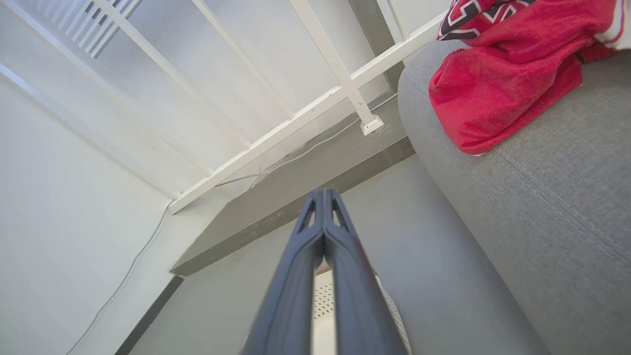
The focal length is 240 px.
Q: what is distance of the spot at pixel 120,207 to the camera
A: In camera coordinates, the spot at pixel 120,207 has a depth of 87.2 cm.
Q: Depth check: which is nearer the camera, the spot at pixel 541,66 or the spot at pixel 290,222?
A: Of the spot at pixel 541,66 and the spot at pixel 290,222, the camera is closer to the spot at pixel 541,66.
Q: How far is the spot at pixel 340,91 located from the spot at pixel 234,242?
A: Measured in 3D, the distance from the spot at pixel 340,91 to the spot at pixel 234,242 is 67.3 cm.
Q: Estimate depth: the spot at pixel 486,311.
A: In camera coordinates, the spot at pixel 486,311 has a depth of 40.1 cm.
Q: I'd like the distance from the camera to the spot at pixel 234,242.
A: The spot at pixel 234,242 appears at a camera distance of 92.9 cm.
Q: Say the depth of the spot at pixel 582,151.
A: The range from the camera to the spot at pixel 582,151 is 17.2 cm.
